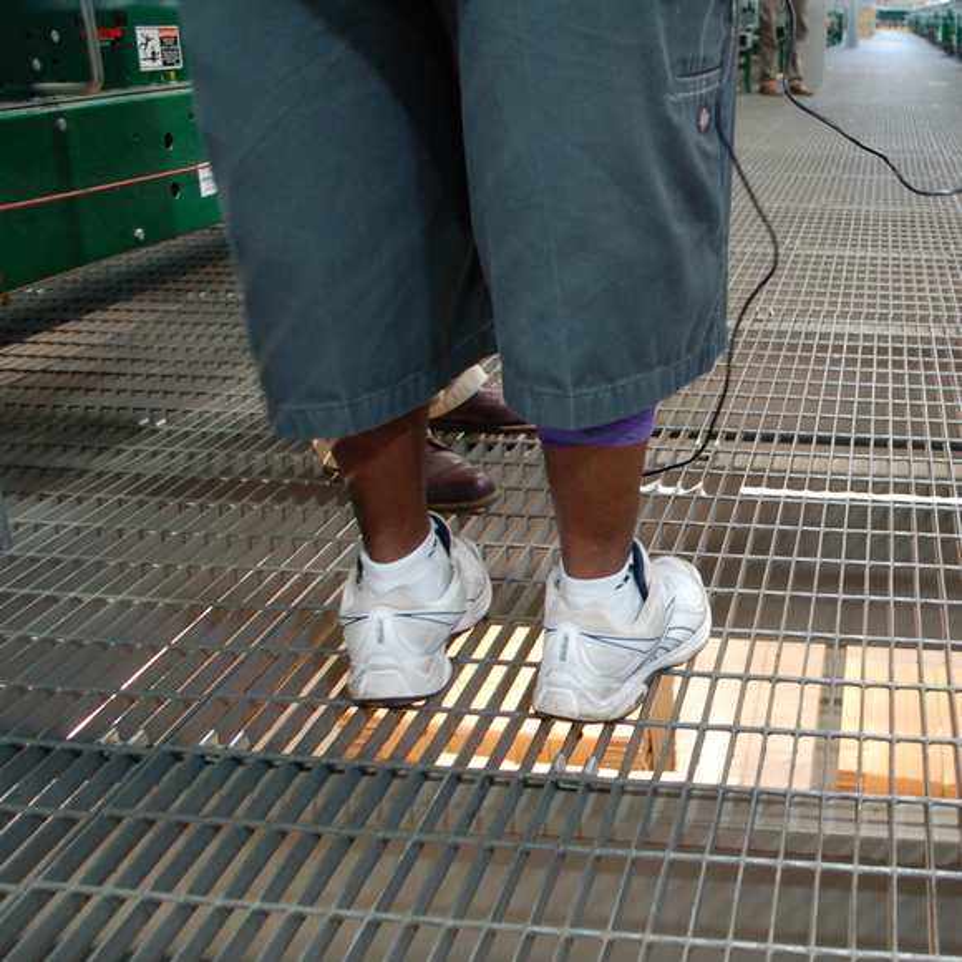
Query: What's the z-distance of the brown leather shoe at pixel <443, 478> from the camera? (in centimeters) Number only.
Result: 205.9
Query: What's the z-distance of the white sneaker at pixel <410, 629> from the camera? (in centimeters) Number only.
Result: 161.6
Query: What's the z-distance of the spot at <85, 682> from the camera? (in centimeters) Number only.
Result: 172.3
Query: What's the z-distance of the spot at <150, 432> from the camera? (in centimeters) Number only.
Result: 245.2
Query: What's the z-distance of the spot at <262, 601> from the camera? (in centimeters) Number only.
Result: 187.8
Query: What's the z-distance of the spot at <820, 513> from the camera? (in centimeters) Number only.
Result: 205.5
